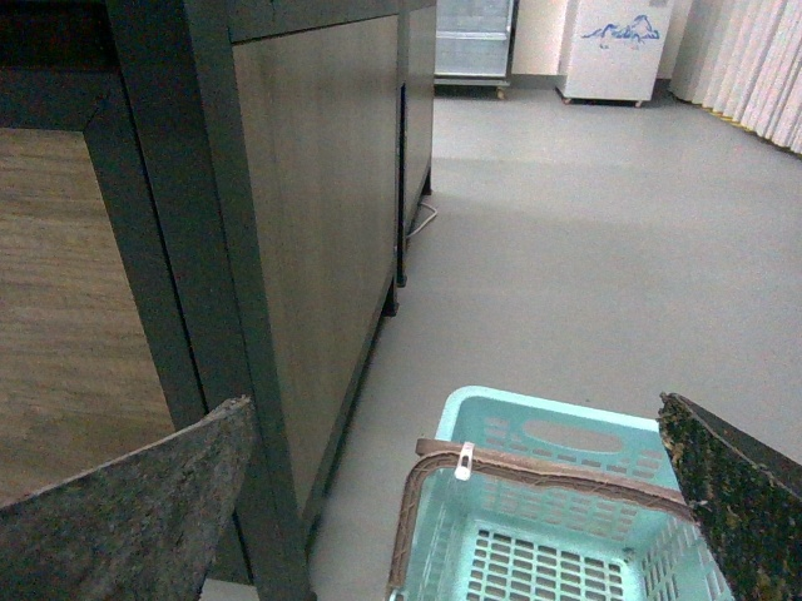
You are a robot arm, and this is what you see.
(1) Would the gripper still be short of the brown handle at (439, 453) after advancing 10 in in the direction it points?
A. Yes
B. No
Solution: B
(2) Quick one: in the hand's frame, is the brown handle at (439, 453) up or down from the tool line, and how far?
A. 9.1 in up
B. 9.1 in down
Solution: B
